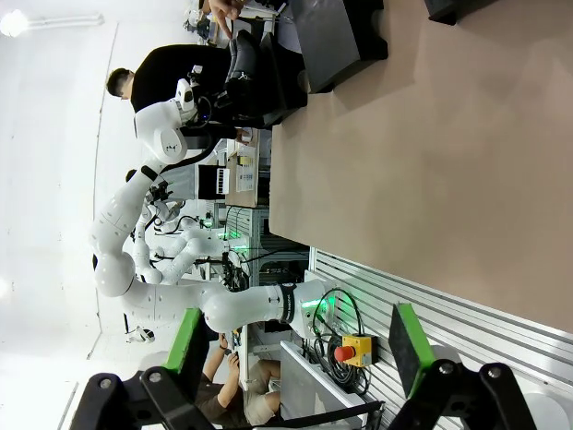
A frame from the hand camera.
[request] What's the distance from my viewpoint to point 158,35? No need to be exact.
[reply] 472 cm
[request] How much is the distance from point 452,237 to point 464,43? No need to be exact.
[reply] 27 cm
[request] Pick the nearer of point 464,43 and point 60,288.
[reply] Point 464,43
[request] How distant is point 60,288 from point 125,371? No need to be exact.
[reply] 170 cm
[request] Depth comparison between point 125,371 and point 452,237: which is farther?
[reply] Point 125,371
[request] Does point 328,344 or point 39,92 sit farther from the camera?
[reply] Point 39,92
